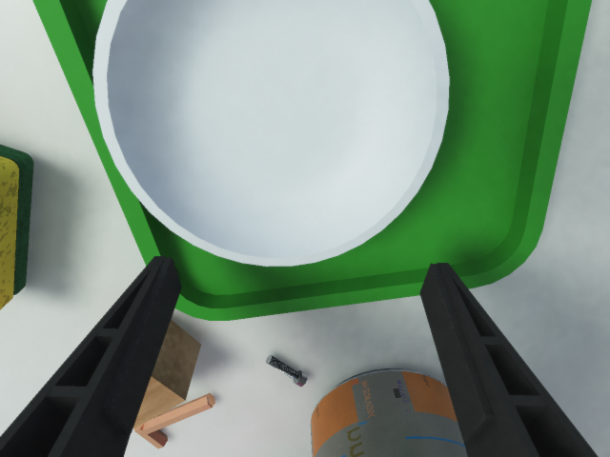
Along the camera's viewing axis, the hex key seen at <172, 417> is 17.0 centimetres out.
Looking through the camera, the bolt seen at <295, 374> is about 16.1 centimetres away.
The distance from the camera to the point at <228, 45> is 9.4 centimetres.
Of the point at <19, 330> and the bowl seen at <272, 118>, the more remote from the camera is the point at <19, 330>.
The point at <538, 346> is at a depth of 16.5 centimetres.
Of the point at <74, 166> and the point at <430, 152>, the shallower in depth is the point at <430, 152>.
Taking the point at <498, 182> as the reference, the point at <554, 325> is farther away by 3.8 centimetres.
